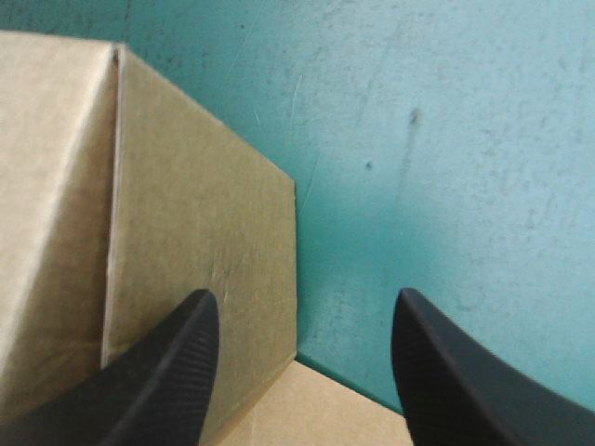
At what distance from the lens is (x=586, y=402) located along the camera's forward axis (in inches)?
9.88

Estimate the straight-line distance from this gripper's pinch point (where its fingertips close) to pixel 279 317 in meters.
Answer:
0.118

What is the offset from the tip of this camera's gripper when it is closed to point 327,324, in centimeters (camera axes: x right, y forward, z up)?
(1.7, 15.4, -4.2)

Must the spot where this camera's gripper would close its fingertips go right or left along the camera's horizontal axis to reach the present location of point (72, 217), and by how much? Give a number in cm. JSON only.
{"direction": "left", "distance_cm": 4.5}

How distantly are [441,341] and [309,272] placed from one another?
19.0cm

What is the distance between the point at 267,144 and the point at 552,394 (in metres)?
0.228

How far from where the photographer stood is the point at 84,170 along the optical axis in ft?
0.303

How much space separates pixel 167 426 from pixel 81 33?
293 mm

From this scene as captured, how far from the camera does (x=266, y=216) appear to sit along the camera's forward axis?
212 millimetres

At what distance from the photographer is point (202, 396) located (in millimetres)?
107

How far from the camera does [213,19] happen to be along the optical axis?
0.948 feet

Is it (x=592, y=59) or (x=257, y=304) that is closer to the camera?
(x=257, y=304)

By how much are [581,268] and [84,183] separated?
0.256 metres

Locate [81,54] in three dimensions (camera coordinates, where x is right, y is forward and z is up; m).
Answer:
(-0.044, 0.096, 0.030)

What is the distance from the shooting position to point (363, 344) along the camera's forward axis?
0.895ft

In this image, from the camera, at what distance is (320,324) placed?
27.7cm

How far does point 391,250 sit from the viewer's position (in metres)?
0.270

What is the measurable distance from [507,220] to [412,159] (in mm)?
62

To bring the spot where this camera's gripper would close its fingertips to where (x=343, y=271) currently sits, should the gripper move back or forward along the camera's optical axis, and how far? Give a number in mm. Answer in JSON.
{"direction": "forward", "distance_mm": 153}

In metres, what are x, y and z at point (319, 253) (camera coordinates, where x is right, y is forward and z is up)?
(0.014, 0.278, -0.032)

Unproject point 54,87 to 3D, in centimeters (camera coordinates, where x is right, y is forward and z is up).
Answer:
(-4.9, 9.5, 2.3)

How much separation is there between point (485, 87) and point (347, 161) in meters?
0.087

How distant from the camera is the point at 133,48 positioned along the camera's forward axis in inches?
11.77
